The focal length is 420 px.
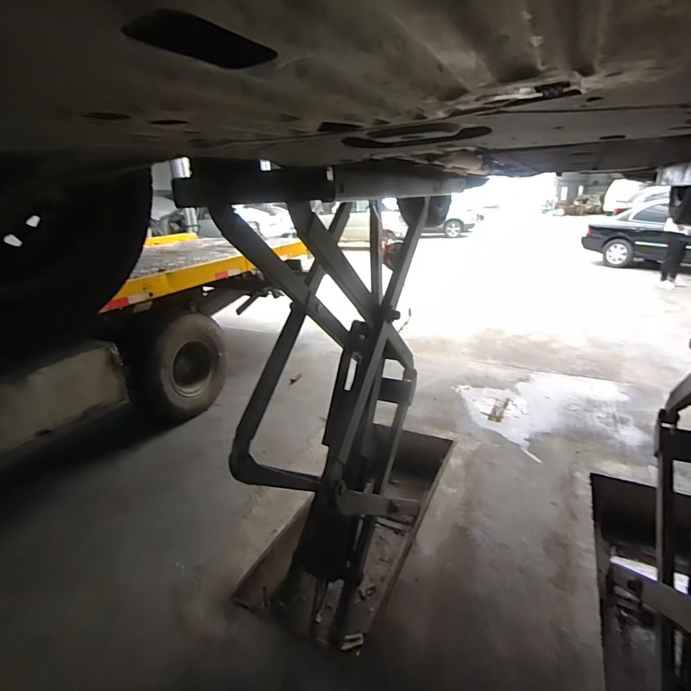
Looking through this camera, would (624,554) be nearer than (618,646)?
No

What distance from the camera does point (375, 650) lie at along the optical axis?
1.54 m

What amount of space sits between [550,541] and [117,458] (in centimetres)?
245.0

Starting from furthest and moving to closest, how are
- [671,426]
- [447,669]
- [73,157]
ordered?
[671,426] > [447,669] > [73,157]

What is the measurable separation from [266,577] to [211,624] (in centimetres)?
31.5

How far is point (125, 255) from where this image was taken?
94.9cm

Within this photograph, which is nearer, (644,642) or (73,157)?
(73,157)

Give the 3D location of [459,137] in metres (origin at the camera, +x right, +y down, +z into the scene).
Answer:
(0.144, -0.264, 0.527)

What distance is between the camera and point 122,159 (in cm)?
63.9

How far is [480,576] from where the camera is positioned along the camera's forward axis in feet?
6.03

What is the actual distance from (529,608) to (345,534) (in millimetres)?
804

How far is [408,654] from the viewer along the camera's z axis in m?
1.53

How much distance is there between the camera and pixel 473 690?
4.654 ft

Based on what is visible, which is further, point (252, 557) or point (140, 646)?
point (252, 557)

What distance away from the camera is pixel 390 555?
2.26 meters

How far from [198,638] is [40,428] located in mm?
1335

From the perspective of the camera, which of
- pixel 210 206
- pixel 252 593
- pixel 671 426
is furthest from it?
pixel 252 593

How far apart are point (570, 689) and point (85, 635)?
180.2 centimetres

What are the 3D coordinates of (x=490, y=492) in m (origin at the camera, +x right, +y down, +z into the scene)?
(0.837, 0.849, 2.393)

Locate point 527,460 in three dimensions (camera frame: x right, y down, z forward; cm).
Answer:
(112.4, 71.3, 257.2)

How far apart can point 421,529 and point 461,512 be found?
293mm

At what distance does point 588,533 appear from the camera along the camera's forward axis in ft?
6.61

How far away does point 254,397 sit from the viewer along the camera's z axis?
5.155 ft
